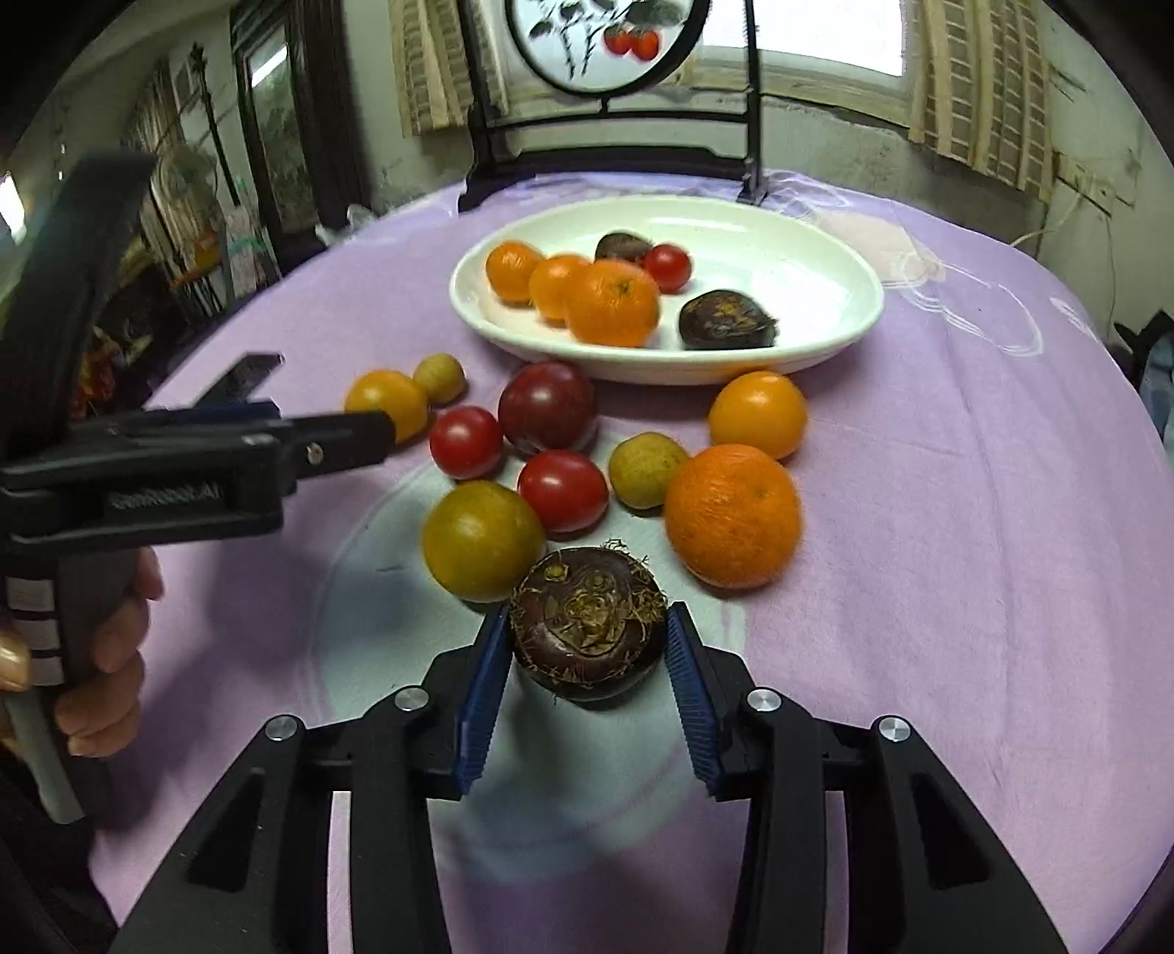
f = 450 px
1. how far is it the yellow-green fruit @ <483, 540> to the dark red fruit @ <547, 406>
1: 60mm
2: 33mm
1: 60mm
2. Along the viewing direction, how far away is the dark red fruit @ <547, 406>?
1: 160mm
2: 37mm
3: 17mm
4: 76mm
1: 160mm
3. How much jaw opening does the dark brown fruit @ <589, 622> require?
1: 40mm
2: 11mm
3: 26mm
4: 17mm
1: 40mm
